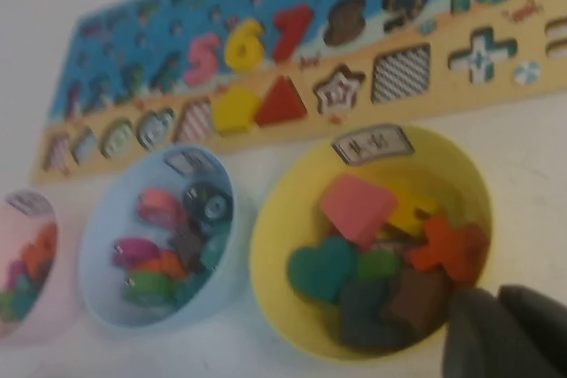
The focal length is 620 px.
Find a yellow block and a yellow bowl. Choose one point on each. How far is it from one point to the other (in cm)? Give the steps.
Yellow block: pixel (234, 109), depth ≈ 42.6 cm
Yellow bowl: pixel (412, 157), depth ≈ 31.5 cm
Difference across the image ≈ 10.3 cm
Depth difference = 42.6 - 31.5 = 11.1 cm
Total distance = sqrt(difference across the image^2 + depth difference^2) = sqrt(10.3^2 + 11.1^2) = 15.1 cm
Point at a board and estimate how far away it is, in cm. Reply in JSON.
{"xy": [236, 57], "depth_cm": 44.8}
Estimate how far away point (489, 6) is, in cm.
35.0
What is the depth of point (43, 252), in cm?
48.0
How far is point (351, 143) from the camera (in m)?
0.320
